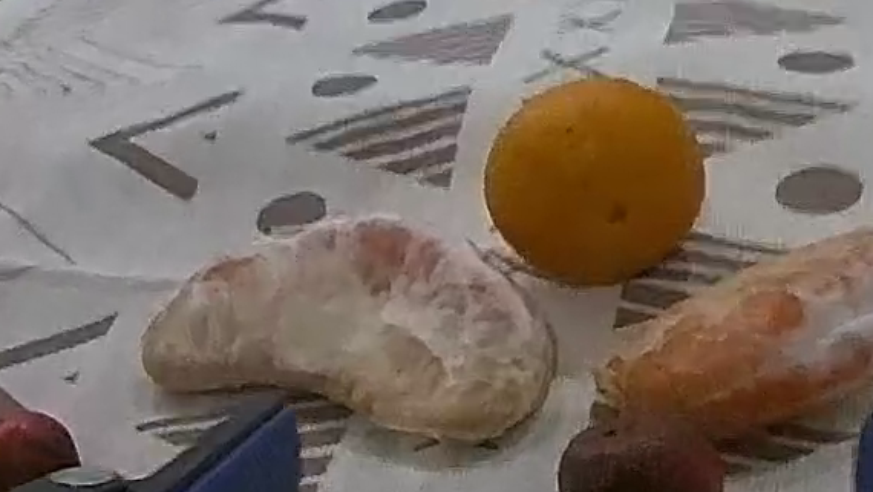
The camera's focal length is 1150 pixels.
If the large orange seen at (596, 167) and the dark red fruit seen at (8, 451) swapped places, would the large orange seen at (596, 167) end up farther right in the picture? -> No
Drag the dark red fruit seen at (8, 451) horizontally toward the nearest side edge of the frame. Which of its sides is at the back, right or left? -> Right
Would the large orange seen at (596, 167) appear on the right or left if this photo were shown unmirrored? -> Right
